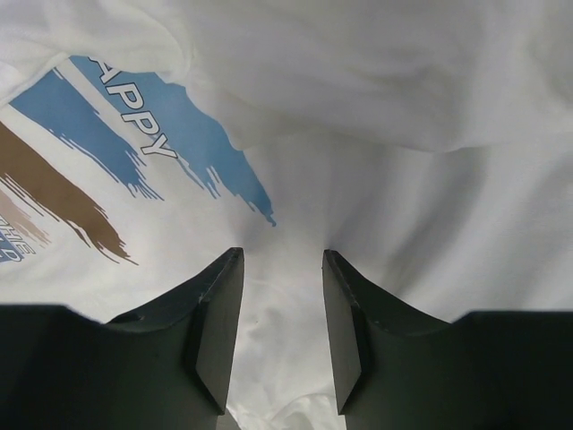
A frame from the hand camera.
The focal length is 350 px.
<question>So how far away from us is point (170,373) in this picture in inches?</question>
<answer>2.4</answer>
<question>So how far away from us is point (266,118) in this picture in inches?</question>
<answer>4.9</answer>
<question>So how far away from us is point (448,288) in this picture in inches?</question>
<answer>5.4</answer>
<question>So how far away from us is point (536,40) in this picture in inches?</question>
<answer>3.6</answer>
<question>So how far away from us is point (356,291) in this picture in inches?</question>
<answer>3.8</answer>
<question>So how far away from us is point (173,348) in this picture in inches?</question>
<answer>2.4</answer>
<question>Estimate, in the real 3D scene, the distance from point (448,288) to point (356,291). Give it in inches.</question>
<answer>2.4</answer>
